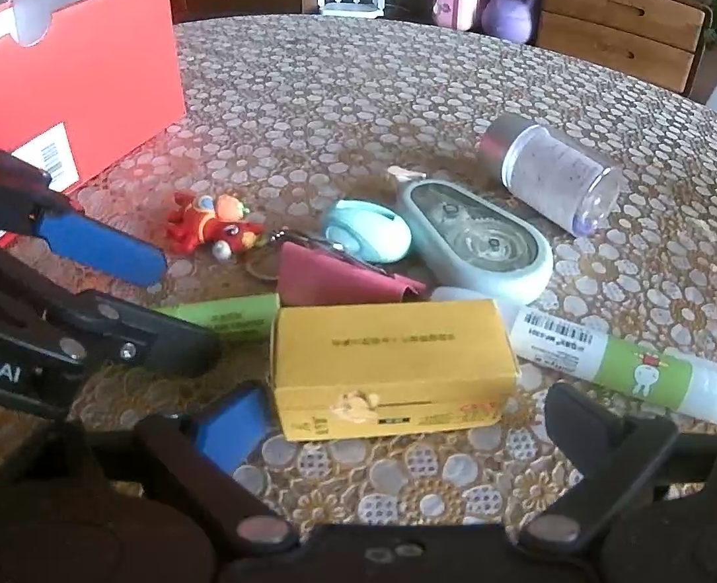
- Quick one: depth of point <564, 373>? In millimeters, please. A rough figure will do. Reply in plain English.
- Around 169 millimeters.
- how far point <632, 455> from the red box at <58, 87>
In millimeters, please. A rough figure will do. Reply in plain English.
- Around 298 millimeters, point to point.
- Can you tell how far the yellow box at <392, 368> is from the camera? In millimeters, please. A rough figure will do. Reply in plain English.
- The depth is 135 millimeters.
- the depth at the red box at <58, 87>? In millimeters, please. A rough figure will do. Reply in plain English.
- 221 millimeters from the camera.
- Camera-to-point <78, 357> range? In millimeters, please. A rough figure will do. Reply in plain English.
- Roughly 101 millimeters.
